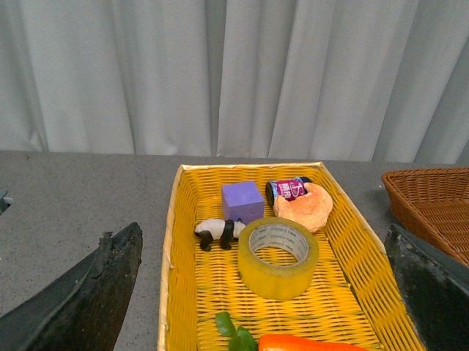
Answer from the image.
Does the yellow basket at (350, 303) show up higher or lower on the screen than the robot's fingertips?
lower
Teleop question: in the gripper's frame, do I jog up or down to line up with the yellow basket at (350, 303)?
down
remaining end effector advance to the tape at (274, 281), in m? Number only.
0.172
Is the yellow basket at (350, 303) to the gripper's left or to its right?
right
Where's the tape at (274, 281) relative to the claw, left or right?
right
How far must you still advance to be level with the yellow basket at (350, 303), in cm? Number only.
16.9
